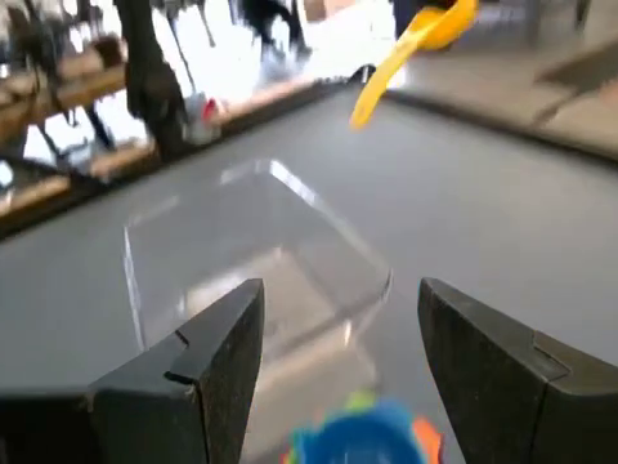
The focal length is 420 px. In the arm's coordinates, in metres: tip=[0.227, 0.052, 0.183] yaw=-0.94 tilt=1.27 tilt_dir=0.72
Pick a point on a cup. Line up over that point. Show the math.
Cup: at (422, 29)
Going straight down, the gripper lands: below the picture
Gap right in the picture ≈ 0.068 m
Gap up in the picture ≈ 0.255 m
Picture right, in the arm's axes = (cos(yaw), sin(yaw)) = (cos(-0.94), sin(-0.94)) = (0.590, -0.808)
Picture up, in the arm's axes = (-sin(yaw), cos(yaw)) = (0.808, 0.590)
Move = gap right * picture right + gap up * picture up = 0.068 * (0.590, -0.808) + 0.255 * (0.808, 0.590) = (0.246, 0.096) m
New position = tip + move = (0.227, 0.052) + (0.246, 0.096) = (0.473, 0.148) m
Length of the move = sqrt(0.246^2 + 0.096^2) = 0.264 m
Lined up already (within 0.02 m)? 0.264 >= 0.02, so no
